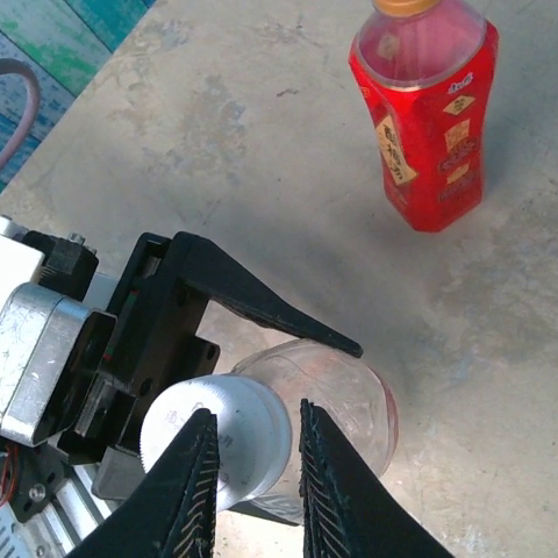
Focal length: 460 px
Does the red bottle lie closer than 40 centimetres to the tips of the claw? Answer yes or no.

yes

Does the white cap lie closer than 2.2 centimetres to the tips of the claw? Answer yes or no.

yes

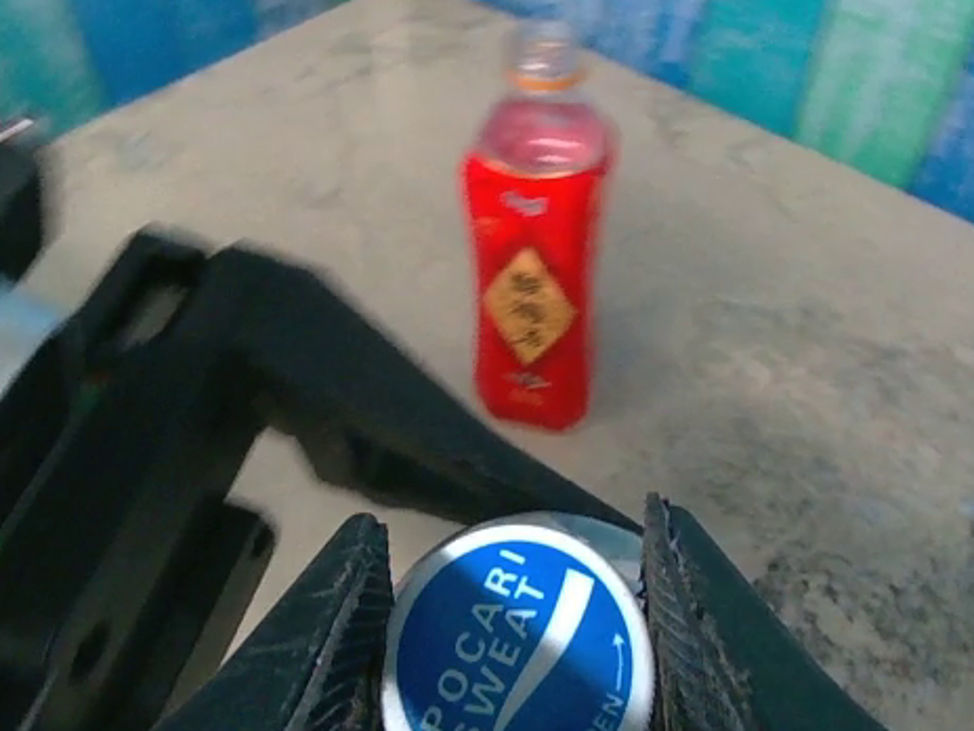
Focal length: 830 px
Does the red bottle at (540, 158) lie closer than 20 centimetres to the tips of the claw? Answer yes or no.

no

Does the blue-topped white cap lie closer than 0.83 centimetres to the tips of the claw? Answer yes or no.

no

